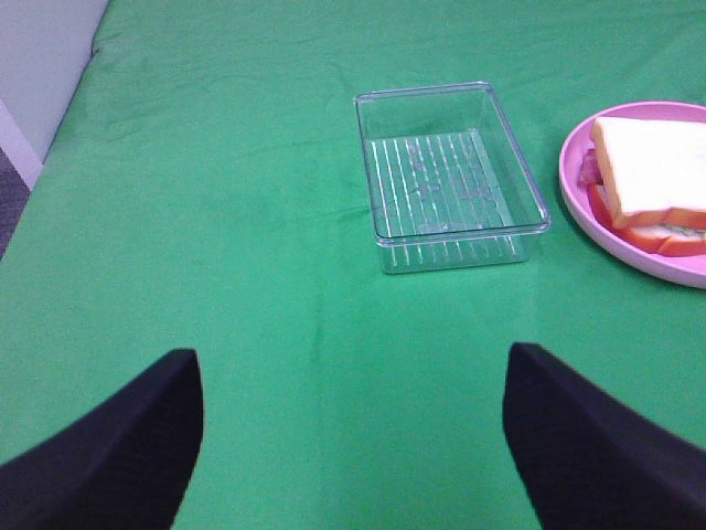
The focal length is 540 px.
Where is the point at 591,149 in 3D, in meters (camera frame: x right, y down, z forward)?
(0.220, -0.083, 0.501)

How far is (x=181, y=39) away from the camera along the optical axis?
0.70 meters

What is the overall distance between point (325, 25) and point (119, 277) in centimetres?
43.1

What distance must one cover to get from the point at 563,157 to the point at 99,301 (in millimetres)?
408

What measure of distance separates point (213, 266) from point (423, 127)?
25.1 centimetres

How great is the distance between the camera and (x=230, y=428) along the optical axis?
1.196 feet

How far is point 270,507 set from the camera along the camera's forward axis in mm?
333

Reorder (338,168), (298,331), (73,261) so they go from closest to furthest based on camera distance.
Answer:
(298,331) < (73,261) < (338,168)

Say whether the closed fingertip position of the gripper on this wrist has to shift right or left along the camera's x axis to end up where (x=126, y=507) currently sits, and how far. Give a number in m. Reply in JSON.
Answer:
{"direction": "left", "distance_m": 0.034}

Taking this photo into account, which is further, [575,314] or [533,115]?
[533,115]

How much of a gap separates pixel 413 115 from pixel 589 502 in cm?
48.5

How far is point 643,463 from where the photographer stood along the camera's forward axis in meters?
0.07

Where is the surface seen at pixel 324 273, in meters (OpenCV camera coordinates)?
(-0.021, 0.027, 0.446)

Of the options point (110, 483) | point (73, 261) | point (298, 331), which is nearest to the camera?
point (110, 483)

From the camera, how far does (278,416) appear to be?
0.37m

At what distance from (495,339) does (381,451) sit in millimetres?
118

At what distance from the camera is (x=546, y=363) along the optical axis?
0.347 ft

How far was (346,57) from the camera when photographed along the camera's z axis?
2.156 ft

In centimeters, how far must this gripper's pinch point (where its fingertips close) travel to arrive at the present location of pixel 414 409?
26.4

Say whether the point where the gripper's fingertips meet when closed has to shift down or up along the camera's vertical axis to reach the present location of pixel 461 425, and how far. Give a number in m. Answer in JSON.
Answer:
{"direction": "down", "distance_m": 0.090}

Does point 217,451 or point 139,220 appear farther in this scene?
point 139,220

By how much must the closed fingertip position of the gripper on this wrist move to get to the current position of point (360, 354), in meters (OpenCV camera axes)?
(0.007, 0.051, 0.275)

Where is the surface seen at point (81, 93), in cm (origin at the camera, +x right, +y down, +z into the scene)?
(-30.9, -16.9, 63.0)

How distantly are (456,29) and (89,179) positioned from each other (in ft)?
1.52

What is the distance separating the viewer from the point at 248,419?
1.209ft

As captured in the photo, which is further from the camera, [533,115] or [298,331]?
[533,115]

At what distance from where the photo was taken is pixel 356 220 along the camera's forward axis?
483 mm
